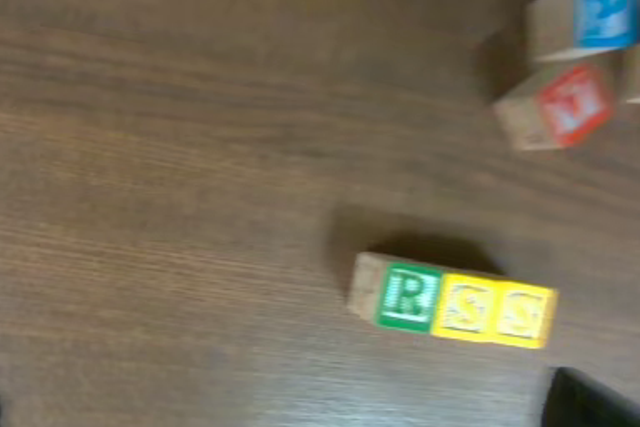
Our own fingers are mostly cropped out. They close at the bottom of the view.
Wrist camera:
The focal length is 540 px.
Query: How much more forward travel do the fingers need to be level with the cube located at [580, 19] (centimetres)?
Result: Still 20cm.
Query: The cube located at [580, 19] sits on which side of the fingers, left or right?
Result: Should be right.
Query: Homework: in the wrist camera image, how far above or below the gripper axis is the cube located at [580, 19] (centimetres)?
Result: The cube located at [580, 19] is 5cm up.
